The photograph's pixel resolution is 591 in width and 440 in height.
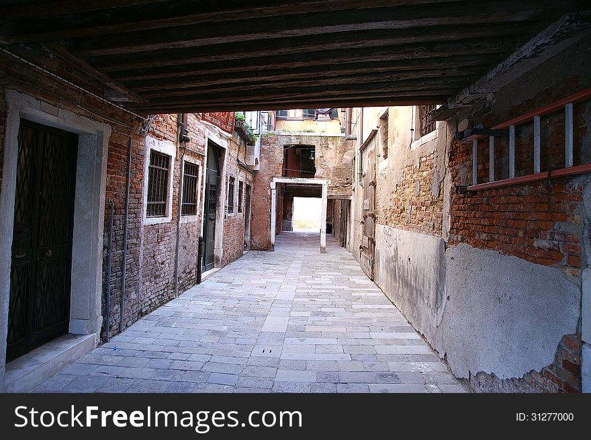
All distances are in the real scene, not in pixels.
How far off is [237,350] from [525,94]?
3.95 m

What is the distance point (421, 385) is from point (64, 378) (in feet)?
11.6

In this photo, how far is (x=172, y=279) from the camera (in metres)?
6.64

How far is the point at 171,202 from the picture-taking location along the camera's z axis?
21.1 feet

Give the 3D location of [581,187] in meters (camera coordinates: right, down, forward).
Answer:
(1.69, -0.19, 2.14)

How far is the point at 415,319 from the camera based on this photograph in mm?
5379

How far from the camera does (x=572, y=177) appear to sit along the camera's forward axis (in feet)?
7.34

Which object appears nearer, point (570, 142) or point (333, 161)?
point (570, 142)

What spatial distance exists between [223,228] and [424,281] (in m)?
6.58

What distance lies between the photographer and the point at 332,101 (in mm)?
4277

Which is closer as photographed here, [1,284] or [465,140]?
[1,284]

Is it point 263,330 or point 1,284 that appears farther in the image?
point 263,330

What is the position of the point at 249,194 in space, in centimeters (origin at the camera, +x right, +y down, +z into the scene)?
(-191, -106, 1507)

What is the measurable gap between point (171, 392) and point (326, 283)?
19.1ft

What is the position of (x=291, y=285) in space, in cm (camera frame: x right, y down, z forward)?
(-9, 152, 847)

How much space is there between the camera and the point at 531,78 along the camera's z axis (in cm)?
277

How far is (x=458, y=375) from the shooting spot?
3.74 metres

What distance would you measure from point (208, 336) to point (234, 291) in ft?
8.82

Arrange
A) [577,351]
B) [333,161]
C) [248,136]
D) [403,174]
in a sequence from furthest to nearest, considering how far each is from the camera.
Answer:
[333,161]
[248,136]
[403,174]
[577,351]

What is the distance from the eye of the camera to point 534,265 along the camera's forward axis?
256 cm

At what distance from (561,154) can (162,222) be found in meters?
5.50

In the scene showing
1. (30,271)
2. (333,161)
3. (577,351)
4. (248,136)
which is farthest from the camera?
(333,161)

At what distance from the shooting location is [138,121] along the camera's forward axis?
5.14 m
